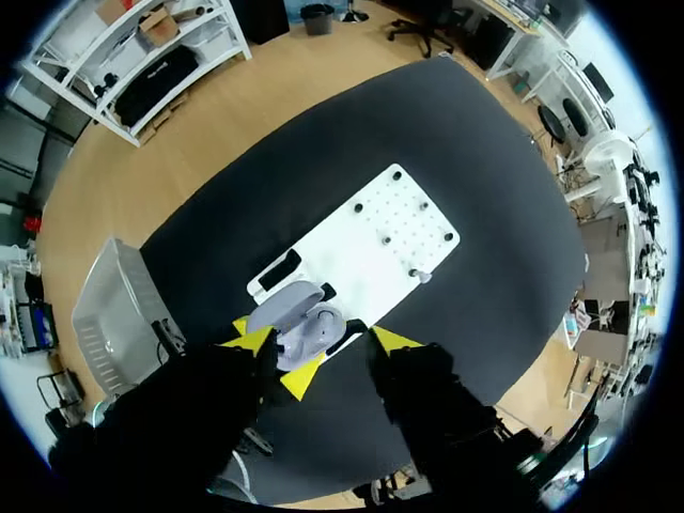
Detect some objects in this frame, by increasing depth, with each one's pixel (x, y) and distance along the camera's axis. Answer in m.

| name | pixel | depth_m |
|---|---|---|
| white pegboard | [367, 250] | 0.314 |
| cardboard box | [161, 118] | 1.153 |

